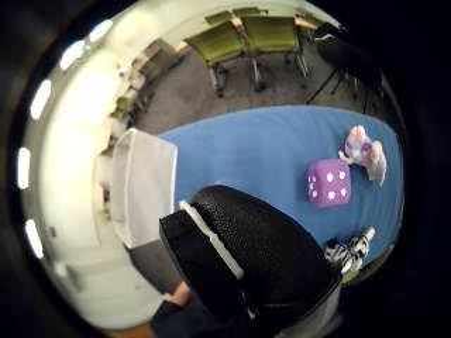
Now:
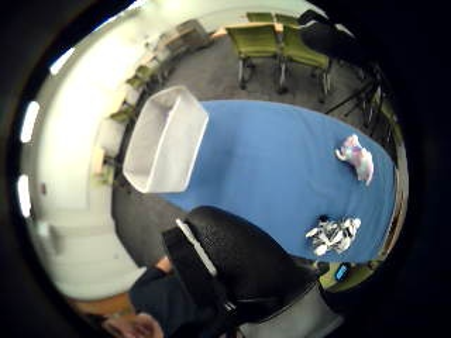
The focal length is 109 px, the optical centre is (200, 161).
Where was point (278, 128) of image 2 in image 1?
[256, 146]
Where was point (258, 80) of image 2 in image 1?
[234, 84]
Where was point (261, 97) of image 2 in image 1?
[240, 101]
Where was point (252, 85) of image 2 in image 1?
[229, 90]
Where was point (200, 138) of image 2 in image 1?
[173, 176]
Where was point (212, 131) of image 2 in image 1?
[183, 166]
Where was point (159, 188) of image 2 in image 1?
[142, 241]
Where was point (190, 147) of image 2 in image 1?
[163, 189]
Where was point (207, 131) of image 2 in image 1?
[179, 166]
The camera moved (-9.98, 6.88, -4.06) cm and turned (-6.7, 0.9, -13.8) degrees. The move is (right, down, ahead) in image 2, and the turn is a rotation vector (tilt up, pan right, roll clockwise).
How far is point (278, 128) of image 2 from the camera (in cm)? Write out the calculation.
Same point in image 1: (256, 146)
Lens distortion: too large to triangulate
Depth ≈ 28.0 cm
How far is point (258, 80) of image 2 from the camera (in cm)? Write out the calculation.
Same point in image 1: (234, 84)
Lens distortion: too large to triangulate
Depth ≈ 103.4 cm
